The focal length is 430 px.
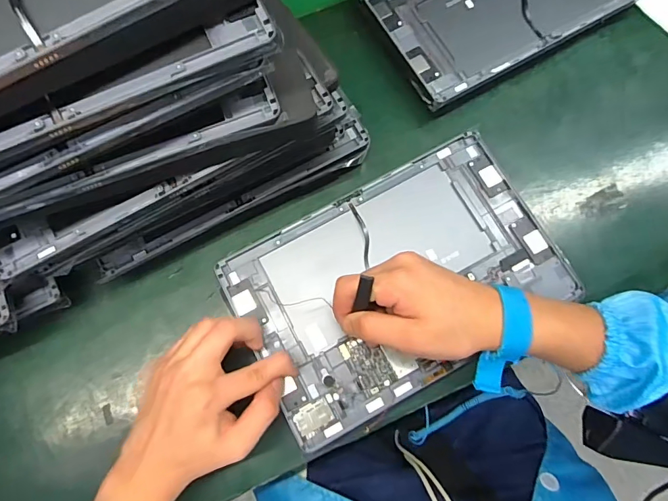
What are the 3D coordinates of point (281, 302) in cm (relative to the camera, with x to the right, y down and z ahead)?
(-4.4, 4.3, 35.4)

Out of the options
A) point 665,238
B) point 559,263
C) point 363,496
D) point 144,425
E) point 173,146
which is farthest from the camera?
point 363,496

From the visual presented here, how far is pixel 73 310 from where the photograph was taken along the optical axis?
0.370 metres

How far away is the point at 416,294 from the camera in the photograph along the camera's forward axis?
280mm

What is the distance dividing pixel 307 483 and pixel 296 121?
40.6cm

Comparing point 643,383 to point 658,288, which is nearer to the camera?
point 643,383

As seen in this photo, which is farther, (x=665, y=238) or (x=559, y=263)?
(x=665, y=238)

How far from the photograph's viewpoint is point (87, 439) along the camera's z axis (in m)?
0.360

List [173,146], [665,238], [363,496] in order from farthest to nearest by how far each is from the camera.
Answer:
[363,496] > [665,238] > [173,146]

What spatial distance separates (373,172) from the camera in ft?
1.324

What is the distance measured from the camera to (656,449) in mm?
311

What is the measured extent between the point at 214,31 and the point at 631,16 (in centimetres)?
43.2

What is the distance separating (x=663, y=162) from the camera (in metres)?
0.395

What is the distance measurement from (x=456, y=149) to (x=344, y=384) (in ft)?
0.732

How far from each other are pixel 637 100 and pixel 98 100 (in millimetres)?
465

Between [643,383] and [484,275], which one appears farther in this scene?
[484,275]

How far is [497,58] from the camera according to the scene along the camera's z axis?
0.398 meters

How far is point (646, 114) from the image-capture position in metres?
0.410

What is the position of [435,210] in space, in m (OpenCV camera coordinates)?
(0.088, -0.035, 0.369)

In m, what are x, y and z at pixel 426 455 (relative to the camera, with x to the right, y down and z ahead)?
(0.109, 0.240, 0.499)

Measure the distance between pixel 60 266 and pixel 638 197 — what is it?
481 millimetres

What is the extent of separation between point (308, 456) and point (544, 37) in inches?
16.80

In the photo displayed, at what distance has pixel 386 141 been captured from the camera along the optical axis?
1.353 feet
